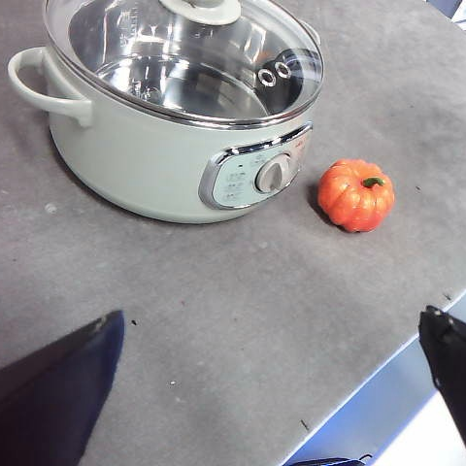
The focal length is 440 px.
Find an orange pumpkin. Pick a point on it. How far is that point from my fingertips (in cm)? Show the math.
Where the fingertips would meet: at (273, 322), depth ≈ 13.3 cm
Orange pumpkin: at (356, 193), depth ≈ 46.1 cm
Forward = object depth - fingertip depth = 46.1 - 13.3 = 32.8 cm
Right of the fingertips ≈ 8.7 cm
Down from the fingertips ≈ -6.9 cm
Distance = √(forward² + right² + down²) = √(32.8² + 8.7² + (-6.9)²) = 34.6 cm
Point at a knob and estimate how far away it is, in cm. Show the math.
Pixel: (277, 174)
Edge pixels: (259, 190), (290, 159)
Size in the image = √((290 - 259)² + (190 - 159)²) = 44 px
True size ≈ 3.9 cm
Depth = focal length × true size / size in the image = 440 × 3.9 / 44 = 39.0 cm
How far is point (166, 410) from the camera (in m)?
0.331
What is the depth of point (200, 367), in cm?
35.7
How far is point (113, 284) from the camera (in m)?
0.379
